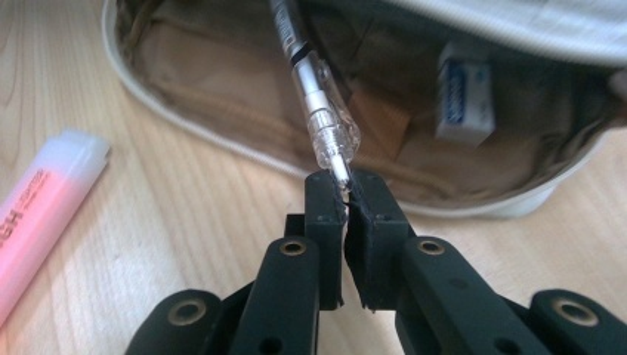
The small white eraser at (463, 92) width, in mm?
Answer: 20 millimetres
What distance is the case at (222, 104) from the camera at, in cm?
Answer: 14.7 centimetres
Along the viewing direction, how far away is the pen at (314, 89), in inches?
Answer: 4.2 inches
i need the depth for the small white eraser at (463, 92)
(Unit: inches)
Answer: 4.9 inches
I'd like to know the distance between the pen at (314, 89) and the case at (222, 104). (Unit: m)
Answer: 0.059 metres
